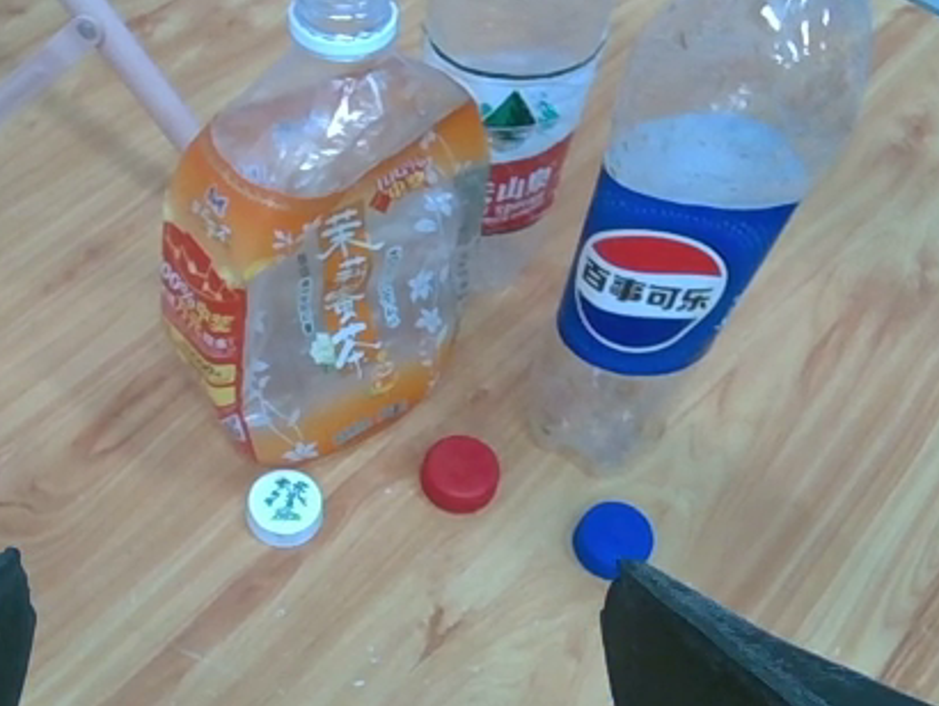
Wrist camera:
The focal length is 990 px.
width of the blue Pepsi label in mm?
Answer:
It measures about 54 millimeters.
In the actual world, the blue Pepsi label at (x=669, y=257) is how far from the Pepsi bottle at (x=743, y=81) in mm?
Answer:
It's about 59 millimeters.
What depth would a depth sensor at the camera report for the Pepsi bottle in mm?
Answer:
It's about 270 millimeters away.
Identify whichever of the blue Pepsi label and the blue cap at (x=614, y=532) lies farther from the camera.
Answer:
the blue cap
